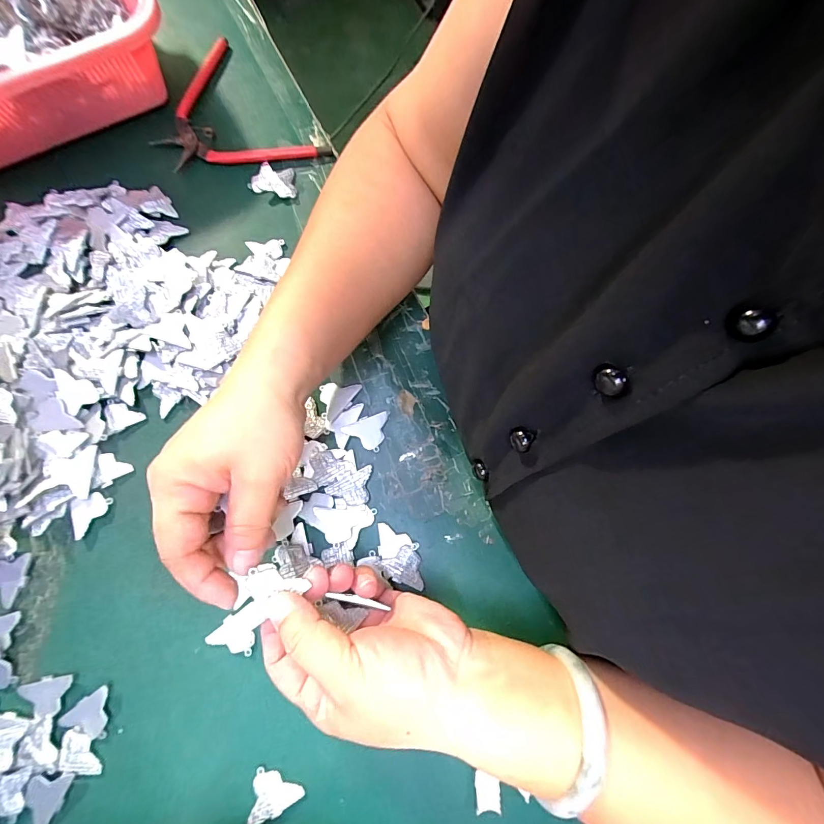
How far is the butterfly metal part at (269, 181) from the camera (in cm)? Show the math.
Edge pixels: (248, 185), (297, 194)
True span parallel to the image plane ~ 4.3 cm
Apparent span = sqrt((297 - 248)**2 + (194 - 185)**2) = 50 px
Focal length ~ 400 px
Distance from the camera = focal length * true span / apparent span = 400 * 4.3 / 50 = 34.4 cm
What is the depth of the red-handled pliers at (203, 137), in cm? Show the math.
Edge pixels: (218, 39), (333, 157)
True span parallel to the image plane ~ 14.4 cm
Apparent span = sqrt((333 - 218)**2 + (157 - 39)**2) = 165 px
Distance from the camera = focal length * true span / apparent span = 400 * 14.4 / 165 = 34.9 cm
